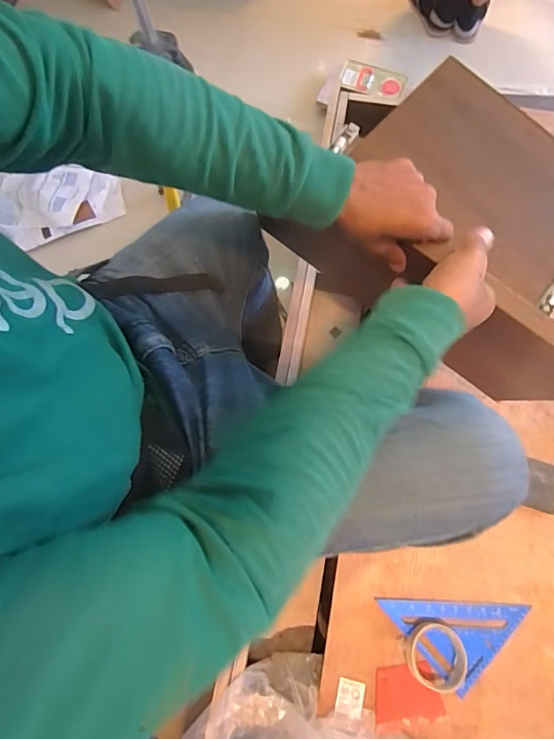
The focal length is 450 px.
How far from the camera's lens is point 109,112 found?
0.31 metres

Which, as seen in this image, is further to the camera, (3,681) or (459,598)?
(459,598)

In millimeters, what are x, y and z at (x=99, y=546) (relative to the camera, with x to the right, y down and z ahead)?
(-89, 88, 239)

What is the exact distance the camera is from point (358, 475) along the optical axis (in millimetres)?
325

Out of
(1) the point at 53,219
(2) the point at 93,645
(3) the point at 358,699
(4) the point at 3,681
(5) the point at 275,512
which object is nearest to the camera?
(4) the point at 3,681

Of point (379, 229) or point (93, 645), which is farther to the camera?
point (379, 229)

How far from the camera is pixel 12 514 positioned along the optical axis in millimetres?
218

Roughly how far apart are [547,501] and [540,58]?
4.524 ft

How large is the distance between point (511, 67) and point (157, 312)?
148.3cm

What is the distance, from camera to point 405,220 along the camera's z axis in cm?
40.6

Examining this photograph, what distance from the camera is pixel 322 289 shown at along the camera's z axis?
3.348 ft

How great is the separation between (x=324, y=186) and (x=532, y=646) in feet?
2.61

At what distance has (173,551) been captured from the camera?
0.26 metres

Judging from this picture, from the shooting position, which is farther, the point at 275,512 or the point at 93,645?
the point at 275,512

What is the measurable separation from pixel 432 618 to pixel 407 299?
2.019 feet

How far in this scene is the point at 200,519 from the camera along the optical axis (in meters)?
0.28

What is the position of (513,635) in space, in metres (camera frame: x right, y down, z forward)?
(0.386, 0.426, 0.765)

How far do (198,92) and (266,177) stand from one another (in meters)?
0.08

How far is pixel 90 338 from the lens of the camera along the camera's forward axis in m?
0.41

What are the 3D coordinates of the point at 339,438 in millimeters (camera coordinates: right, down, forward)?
(43, 45, 314)

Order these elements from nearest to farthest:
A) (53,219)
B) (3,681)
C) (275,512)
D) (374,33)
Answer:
(3,681)
(275,512)
(53,219)
(374,33)

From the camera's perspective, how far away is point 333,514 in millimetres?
310
